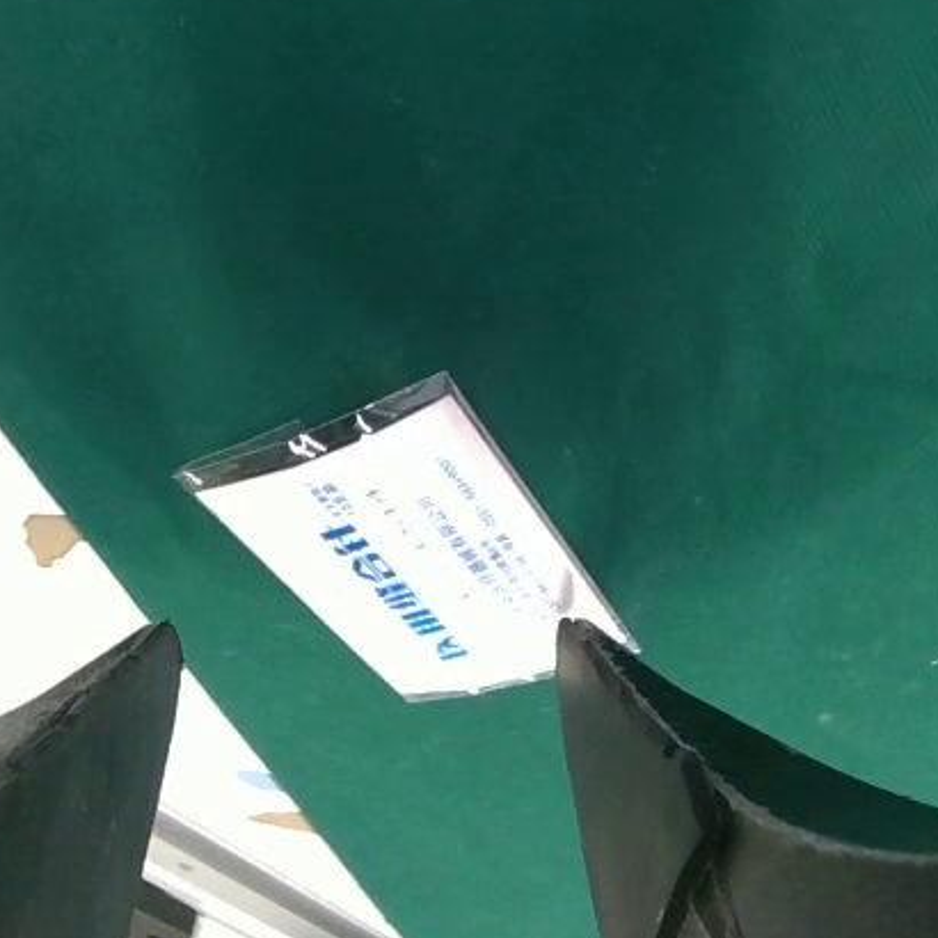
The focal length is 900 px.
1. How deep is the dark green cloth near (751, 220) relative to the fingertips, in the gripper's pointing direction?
around 0.9 cm
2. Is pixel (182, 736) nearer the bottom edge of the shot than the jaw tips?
yes
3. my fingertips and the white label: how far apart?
around 1.8 cm
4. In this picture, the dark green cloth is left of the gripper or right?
right
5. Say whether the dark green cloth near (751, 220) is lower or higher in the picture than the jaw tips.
higher
